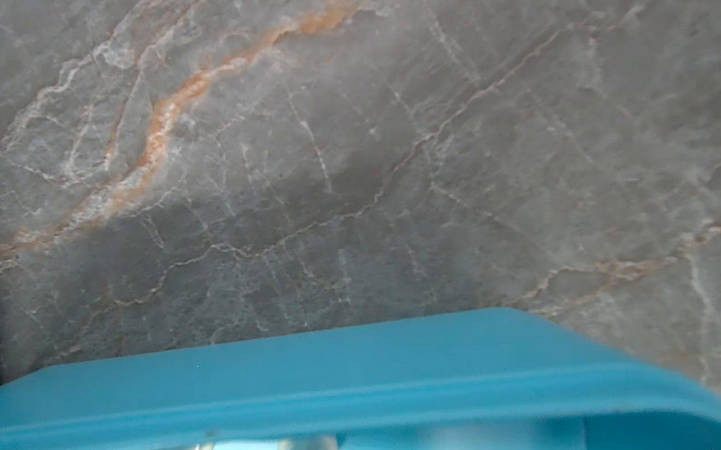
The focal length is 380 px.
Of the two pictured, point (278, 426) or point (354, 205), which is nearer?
point (278, 426)

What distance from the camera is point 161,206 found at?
113mm

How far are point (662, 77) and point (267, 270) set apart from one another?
12.0cm

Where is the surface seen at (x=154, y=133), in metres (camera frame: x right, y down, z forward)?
(-0.065, -0.027, 0.114)

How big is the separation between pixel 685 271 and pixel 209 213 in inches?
5.39

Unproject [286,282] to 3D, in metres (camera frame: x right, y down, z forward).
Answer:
(-0.023, 0.017, 0.114)

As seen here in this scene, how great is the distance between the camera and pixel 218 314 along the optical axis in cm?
11.3

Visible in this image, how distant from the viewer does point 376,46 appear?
11.7 cm

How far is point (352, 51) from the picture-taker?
0.383ft

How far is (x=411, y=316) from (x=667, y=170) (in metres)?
0.078

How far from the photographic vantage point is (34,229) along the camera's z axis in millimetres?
111

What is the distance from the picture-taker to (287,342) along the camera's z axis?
10.4 centimetres

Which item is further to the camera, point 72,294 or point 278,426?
point 72,294

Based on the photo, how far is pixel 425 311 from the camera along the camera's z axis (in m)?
0.115

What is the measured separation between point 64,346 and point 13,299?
0.075ft

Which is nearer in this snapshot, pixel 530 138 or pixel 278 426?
pixel 278 426

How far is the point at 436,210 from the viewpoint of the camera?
0.116m

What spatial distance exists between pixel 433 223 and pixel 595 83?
0.056 meters

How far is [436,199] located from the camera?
0.116 metres

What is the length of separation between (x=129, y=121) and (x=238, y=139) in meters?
0.036

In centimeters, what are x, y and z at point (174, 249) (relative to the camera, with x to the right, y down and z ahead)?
(-5.9, 0.7, 11.3)
